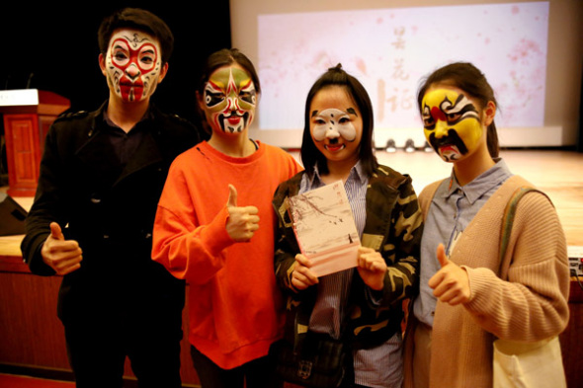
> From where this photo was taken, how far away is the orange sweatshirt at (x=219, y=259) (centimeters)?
140.8 centimeters
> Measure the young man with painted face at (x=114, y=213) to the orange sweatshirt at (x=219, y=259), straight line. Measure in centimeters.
37.3 centimeters
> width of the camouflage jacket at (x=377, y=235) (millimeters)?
477 millimeters
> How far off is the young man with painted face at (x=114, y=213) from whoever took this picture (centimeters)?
158.4 centimeters
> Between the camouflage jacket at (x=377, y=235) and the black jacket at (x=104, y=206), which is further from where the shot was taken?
the black jacket
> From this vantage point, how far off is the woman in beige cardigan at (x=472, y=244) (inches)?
50.8 inches
